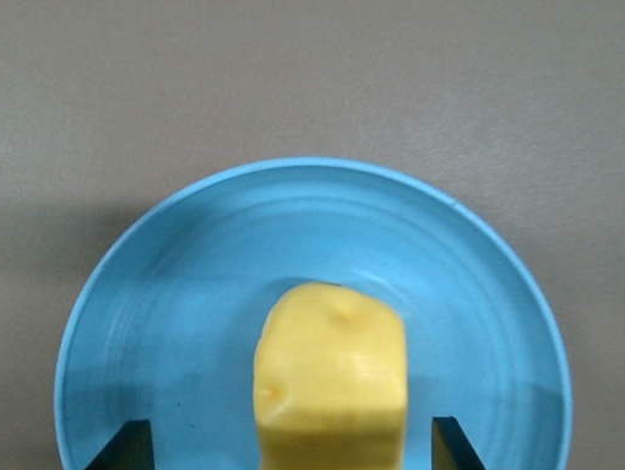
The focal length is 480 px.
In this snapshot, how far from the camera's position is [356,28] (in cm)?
19.0

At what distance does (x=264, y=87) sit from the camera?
193 mm

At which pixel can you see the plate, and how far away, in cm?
(174, 317), 19.2 cm

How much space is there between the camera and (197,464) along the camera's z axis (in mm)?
195

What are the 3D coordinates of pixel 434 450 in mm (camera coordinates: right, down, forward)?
(38, 67, 143)

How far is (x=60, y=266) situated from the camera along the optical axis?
203mm

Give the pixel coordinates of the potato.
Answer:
(327, 416)

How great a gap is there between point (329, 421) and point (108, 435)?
9.8cm

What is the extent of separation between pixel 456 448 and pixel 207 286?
11.1 cm

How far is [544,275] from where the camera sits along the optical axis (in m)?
0.192

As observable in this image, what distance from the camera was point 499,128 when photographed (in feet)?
0.620

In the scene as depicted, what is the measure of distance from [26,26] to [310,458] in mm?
201

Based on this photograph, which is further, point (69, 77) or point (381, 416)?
point (69, 77)

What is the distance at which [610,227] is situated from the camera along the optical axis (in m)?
0.189

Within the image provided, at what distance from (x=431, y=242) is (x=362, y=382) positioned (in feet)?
0.197

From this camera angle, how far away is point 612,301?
19.1cm

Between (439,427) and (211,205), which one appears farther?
(211,205)

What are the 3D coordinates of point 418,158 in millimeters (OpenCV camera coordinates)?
(43, -30, 192)

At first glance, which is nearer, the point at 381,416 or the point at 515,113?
the point at 381,416
